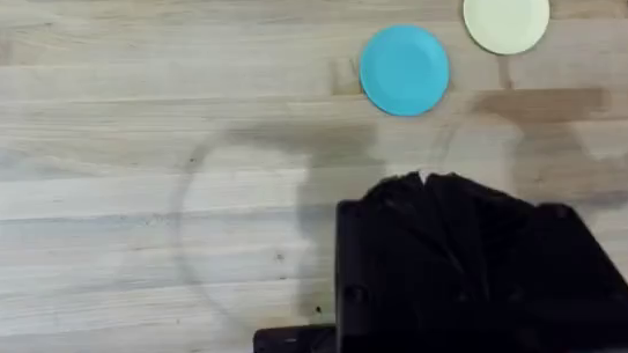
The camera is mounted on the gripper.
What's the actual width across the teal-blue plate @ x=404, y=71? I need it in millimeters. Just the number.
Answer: 116
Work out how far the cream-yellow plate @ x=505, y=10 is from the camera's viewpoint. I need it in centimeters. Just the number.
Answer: 54.8
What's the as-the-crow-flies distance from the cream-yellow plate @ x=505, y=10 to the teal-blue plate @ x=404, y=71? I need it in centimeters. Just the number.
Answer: 15.7
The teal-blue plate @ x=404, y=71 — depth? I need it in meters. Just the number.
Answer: 0.537
